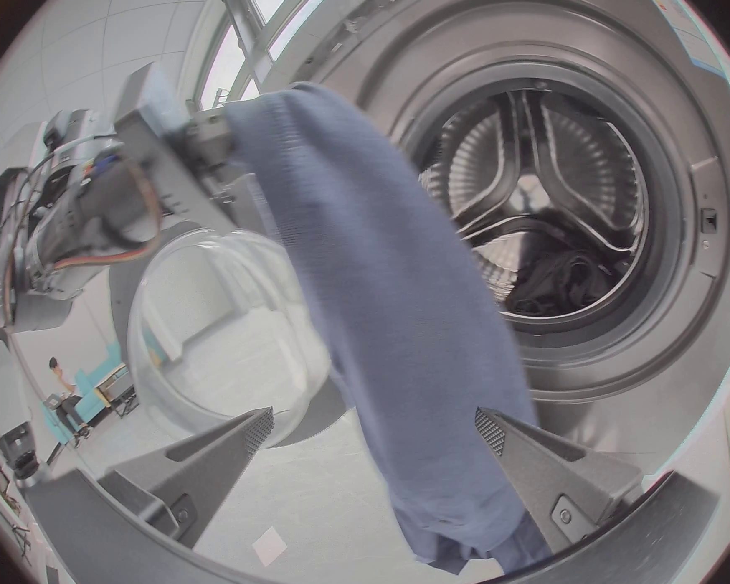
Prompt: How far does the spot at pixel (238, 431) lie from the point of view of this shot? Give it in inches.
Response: 2.6 in

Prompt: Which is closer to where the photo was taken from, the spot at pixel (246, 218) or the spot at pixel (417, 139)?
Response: The spot at pixel (417, 139)

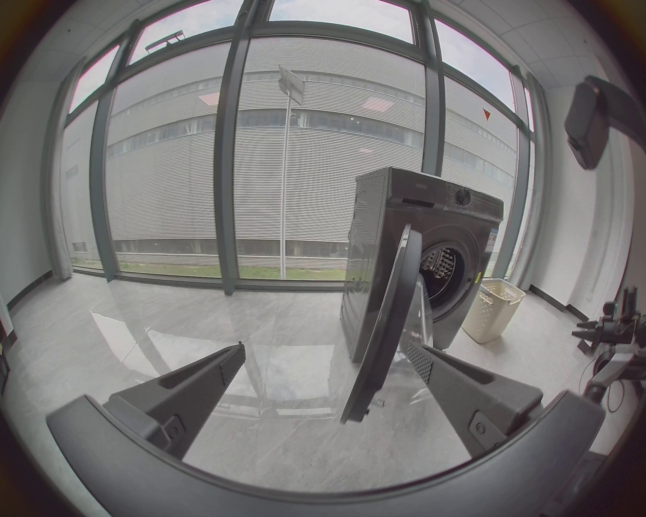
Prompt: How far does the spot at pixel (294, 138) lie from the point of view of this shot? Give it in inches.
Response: 39.9 in

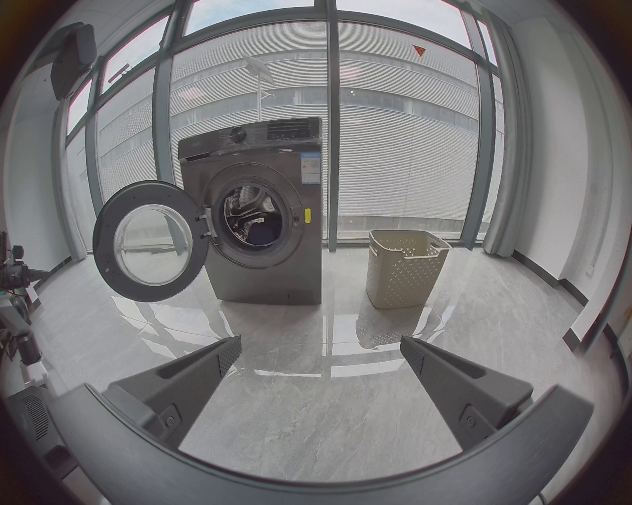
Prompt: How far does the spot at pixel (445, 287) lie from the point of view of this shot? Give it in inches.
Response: 37.3 in

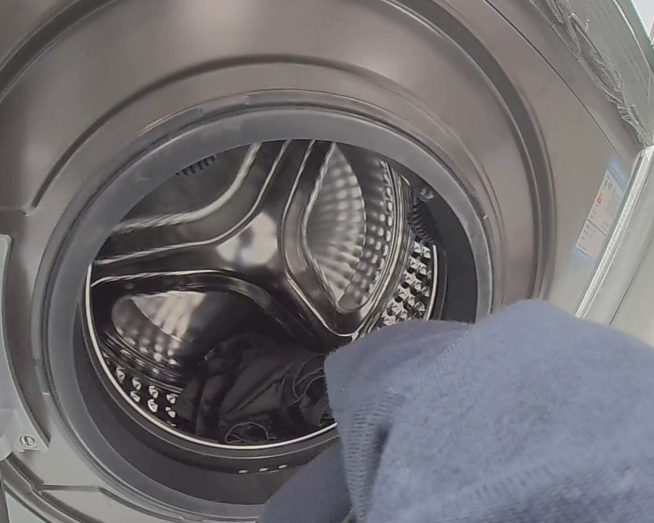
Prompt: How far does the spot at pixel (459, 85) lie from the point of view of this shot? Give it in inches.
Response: 6.8 in

